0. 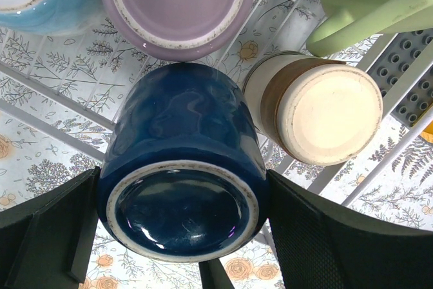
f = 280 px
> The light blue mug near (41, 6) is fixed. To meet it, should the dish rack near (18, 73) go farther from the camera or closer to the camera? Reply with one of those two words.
closer
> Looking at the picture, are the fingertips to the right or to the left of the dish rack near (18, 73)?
right
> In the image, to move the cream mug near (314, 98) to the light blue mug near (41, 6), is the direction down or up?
up
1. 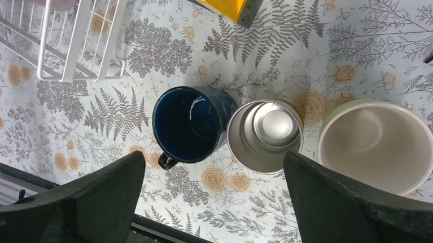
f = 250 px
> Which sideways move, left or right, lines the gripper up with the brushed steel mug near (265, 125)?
right
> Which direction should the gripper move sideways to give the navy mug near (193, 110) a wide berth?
right
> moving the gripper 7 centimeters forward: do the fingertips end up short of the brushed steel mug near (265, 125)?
yes
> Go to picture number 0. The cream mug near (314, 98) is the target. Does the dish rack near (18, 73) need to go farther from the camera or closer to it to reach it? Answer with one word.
closer
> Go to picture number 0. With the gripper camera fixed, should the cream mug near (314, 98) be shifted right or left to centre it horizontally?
left
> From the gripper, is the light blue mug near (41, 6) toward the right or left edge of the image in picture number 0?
left
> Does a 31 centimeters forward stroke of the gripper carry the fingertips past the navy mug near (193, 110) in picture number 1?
yes
